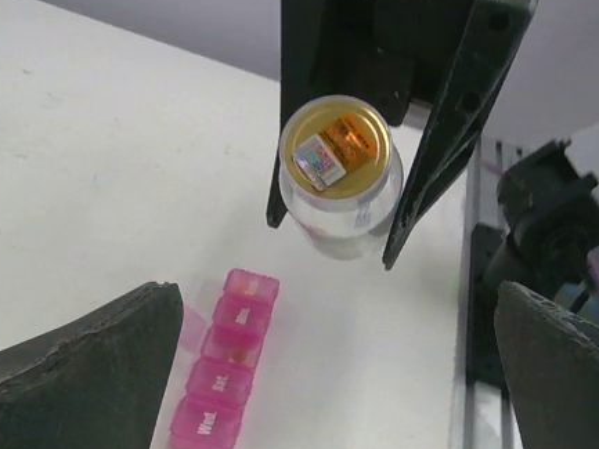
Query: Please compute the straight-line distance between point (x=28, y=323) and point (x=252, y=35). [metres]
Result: 0.481 metres
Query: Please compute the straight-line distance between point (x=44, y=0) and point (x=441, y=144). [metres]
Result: 0.730 metres
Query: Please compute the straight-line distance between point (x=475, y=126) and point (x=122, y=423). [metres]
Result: 0.190 metres
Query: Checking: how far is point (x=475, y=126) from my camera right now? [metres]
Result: 0.239 metres
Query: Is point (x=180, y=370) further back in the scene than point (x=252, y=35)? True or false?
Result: False
